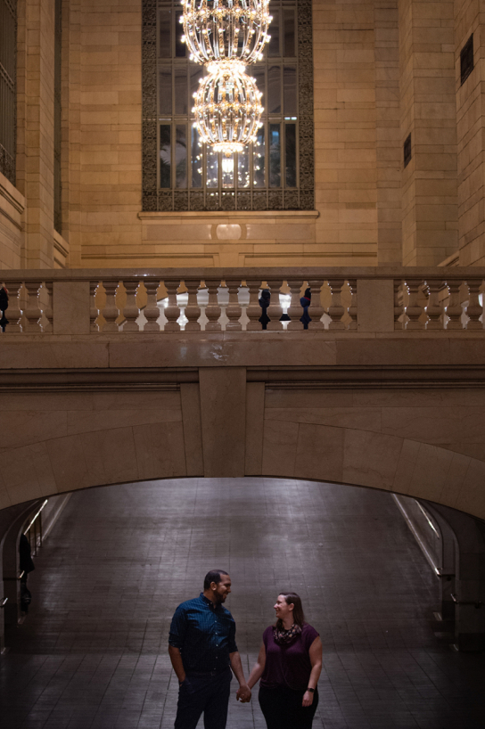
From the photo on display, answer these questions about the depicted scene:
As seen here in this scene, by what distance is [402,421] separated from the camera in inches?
296

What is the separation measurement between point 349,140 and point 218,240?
13.5 ft

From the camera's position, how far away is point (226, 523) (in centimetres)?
1577

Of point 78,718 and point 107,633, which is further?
point 107,633

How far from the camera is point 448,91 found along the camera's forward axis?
16.5 meters

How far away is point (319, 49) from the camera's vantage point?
74.8 ft

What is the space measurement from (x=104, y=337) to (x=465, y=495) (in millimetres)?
3286

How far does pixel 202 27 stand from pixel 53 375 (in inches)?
356

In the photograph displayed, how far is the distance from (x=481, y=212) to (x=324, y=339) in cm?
525

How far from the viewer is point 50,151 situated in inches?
762

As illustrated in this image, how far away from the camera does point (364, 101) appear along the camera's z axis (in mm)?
22637

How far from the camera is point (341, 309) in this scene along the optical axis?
7571 mm

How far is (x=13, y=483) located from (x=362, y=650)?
6.21m

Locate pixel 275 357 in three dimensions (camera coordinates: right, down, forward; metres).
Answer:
(0.27, -0.05, 7.38)

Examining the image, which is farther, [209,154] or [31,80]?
[209,154]

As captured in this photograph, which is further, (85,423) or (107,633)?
(107,633)

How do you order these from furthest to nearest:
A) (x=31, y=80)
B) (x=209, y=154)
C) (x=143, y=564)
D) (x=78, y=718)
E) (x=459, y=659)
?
(x=209, y=154) > (x=31, y=80) > (x=143, y=564) > (x=459, y=659) > (x=78, y=718)

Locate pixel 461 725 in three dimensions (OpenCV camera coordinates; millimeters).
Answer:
(2227, 3676, 9015)

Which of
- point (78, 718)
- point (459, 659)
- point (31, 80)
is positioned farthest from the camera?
point (31, 80)

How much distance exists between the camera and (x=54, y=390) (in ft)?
24.6

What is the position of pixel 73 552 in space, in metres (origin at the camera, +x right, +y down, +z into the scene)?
(-2.85, 3.17, 15.00)

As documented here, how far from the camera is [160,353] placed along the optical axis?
7.35 m

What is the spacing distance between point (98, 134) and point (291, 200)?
5.07m
